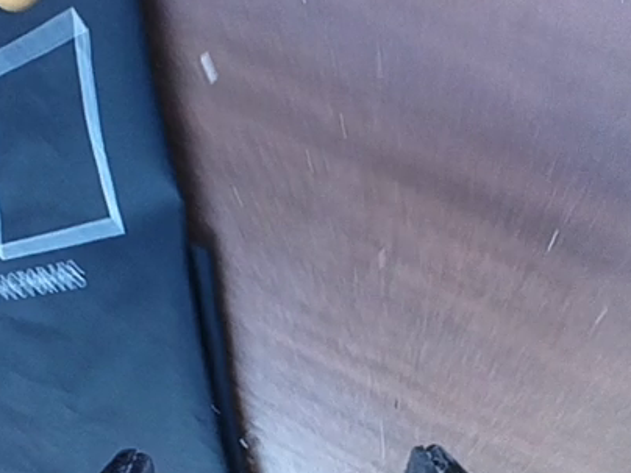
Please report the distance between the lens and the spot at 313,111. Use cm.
Around 21.2 centimeters.

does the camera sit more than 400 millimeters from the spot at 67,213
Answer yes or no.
no

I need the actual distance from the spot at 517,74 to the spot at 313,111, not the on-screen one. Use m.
~0.087 meters

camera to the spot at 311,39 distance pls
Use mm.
Maybe 213 millimeters.

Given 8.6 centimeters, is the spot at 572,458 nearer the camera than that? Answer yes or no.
no

